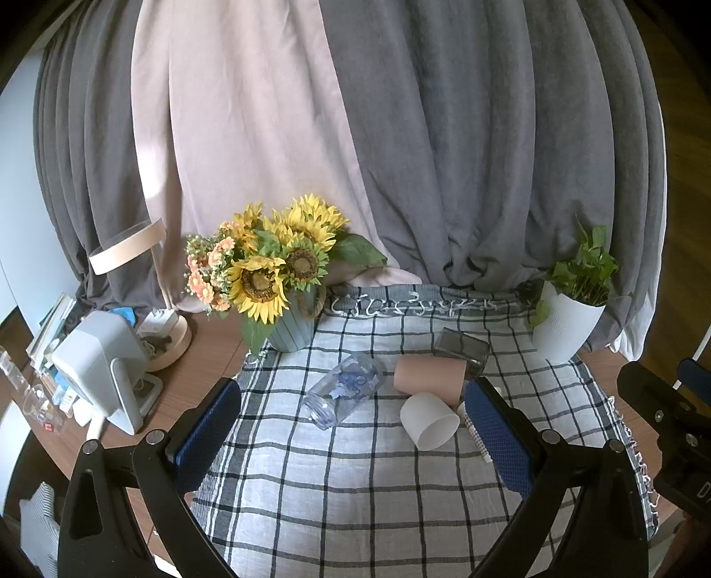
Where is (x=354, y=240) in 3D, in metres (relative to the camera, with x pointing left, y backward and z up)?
(-0.004, -0.494, 0.112)

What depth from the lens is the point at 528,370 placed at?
1.399ft

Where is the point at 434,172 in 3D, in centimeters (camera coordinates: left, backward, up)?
(-14.0, -41.7, 22.0)

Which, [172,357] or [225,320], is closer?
[172,357]

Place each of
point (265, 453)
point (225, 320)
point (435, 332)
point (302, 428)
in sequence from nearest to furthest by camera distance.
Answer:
point (265, 453)
point (302, 428)
point (435, 332)
point (225, 320)

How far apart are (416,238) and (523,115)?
32.3 centimetres

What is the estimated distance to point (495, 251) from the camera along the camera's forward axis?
474 millimetres

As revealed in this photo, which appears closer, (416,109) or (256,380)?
(416,109)

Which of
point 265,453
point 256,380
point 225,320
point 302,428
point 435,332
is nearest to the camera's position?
point 265,453

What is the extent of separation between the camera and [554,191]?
0.399 meters

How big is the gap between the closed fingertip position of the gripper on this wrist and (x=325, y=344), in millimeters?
402

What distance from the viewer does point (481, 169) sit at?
0.440 metres

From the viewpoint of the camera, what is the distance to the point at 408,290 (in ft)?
1.960

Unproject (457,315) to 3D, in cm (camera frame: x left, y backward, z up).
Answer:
(-22.9, -56.8, -3.1)

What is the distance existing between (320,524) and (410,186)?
53.5 centimetres

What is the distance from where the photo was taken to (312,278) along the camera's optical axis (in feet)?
1.165

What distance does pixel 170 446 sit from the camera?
0.194ft

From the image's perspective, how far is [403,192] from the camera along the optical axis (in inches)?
18.32

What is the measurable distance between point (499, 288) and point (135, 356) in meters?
0.748

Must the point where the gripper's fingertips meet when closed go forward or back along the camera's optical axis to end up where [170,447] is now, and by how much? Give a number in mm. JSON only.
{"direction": "back", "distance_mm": 72}

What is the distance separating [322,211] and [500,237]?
1.072 feet

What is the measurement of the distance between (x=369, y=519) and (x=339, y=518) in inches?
1.49

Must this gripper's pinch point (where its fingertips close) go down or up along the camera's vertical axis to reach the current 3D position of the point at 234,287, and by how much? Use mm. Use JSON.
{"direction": "up", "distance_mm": 53}

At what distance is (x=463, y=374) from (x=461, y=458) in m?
0.123

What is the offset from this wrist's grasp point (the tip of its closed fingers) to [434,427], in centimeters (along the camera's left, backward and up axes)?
(-10.4, -18.0, -12.6)

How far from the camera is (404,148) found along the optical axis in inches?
15.81

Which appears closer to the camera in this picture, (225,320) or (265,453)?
(265,453)
